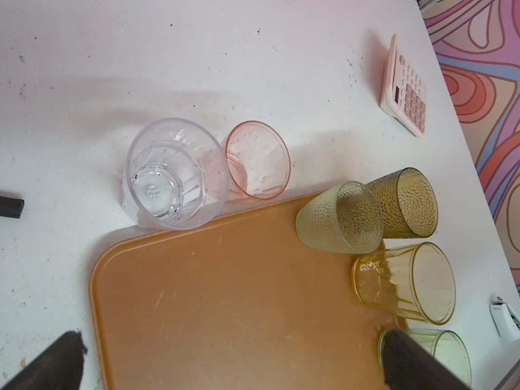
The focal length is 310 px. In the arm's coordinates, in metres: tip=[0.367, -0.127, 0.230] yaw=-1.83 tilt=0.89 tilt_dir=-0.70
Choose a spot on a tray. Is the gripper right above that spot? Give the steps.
Tray: at (237, 332)
Where the gripper would land: (115, 309)
Gap right in the picture: about 0.122 m
Gap up in the picture: about -0.024 m
Picture right, in the arm's axes = (cos(yaw), sin(yaw)) = (cos(-1.83), sin(-1.83)) = (-0.256, -0.967)
Picture up, in the arm's axes = (-sin(yaw), cos(yaw)) = (0.967, -0.256)
Move = gap right * picture right + gap up * picture up = 0.122 * (-0.256, -0.967) + (-0.024) * (0.967, -0.256) = (-0.054, -0.112) m
New position = tip + move = (0.367, -0.127) + (-0.054, -0.112) = (0.313, -0.239) m
Length of the move = sqrt((-0.054)^2 + (-0.112)^2) = 0.124 m
Lined up (within 0.02 m)? 0.124 >= 0.02, so no
